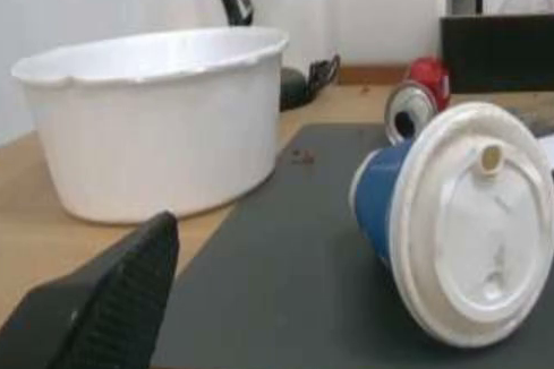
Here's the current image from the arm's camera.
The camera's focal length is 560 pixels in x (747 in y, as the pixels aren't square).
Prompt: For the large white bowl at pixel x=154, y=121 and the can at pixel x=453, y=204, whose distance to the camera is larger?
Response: the large white bowl

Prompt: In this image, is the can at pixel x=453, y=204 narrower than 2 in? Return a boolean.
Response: false

